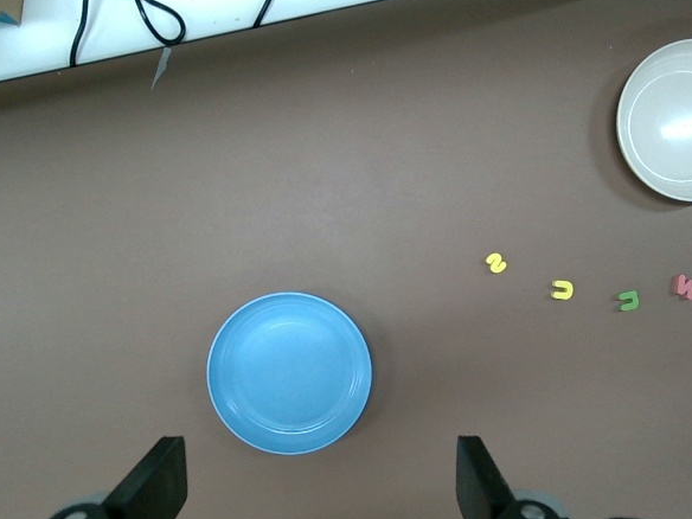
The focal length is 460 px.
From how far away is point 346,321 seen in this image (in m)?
0.554

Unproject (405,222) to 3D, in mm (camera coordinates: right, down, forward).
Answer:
(75, -46, 576)

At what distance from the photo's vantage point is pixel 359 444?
575mm

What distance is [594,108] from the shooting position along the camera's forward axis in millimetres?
578

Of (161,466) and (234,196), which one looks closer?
(161,466)

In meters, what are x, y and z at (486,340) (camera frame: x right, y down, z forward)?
(0.178, 0.103, 0.576)

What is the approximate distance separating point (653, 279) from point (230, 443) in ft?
1.898

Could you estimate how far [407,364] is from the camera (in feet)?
1.888

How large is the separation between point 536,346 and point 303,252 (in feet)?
1.042

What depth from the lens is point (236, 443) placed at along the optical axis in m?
0.574

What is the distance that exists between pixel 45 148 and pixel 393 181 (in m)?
0.435

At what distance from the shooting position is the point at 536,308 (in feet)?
1.893

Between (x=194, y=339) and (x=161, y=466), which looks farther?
(x=194, y=339)

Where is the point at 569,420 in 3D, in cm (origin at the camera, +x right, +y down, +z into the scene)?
(28.7, 20.6, 57.7)

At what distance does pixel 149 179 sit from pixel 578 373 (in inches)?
23.42

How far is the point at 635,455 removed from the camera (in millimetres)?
577

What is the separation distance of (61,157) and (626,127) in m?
0.704

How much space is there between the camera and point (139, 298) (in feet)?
1.881

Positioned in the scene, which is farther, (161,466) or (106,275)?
(106,275)

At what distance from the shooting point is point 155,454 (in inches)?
5.28

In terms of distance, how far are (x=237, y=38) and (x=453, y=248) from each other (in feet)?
1.231
